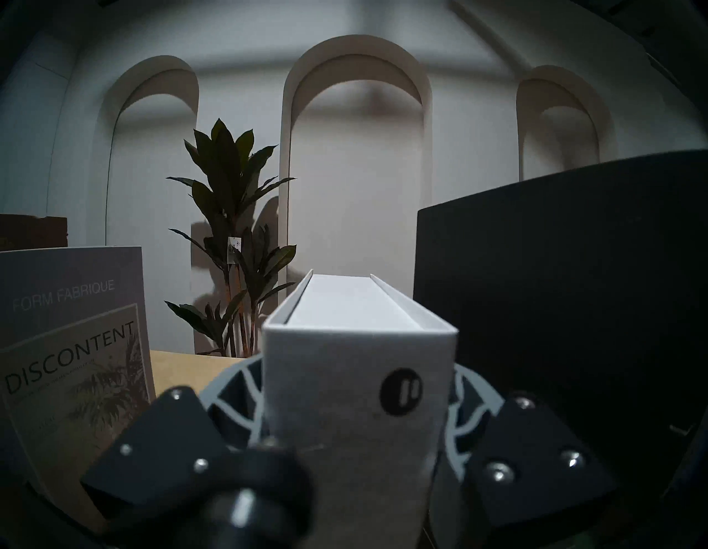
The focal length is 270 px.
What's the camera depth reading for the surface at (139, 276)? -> 0.202 meters
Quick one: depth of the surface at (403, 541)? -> 0.075 meters
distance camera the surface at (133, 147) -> 1.532 meters
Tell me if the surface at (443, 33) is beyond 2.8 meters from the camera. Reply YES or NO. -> NO
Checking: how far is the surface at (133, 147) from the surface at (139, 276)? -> 2.019 meters
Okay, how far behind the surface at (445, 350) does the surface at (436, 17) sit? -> 1.217 meters
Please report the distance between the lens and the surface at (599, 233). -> 0.064 meters
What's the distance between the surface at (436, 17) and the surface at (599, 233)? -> 1.979 meters
